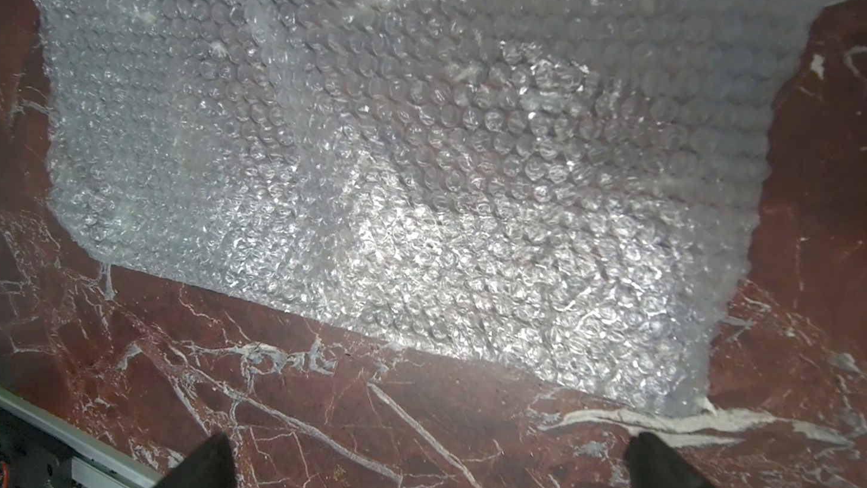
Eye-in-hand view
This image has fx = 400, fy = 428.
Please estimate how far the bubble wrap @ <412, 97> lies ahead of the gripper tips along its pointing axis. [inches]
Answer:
5.5 in more.
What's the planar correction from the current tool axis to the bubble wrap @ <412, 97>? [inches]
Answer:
You'd move 0.4 in left and 2.0 in up.
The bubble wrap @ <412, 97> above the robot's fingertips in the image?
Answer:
Yes.
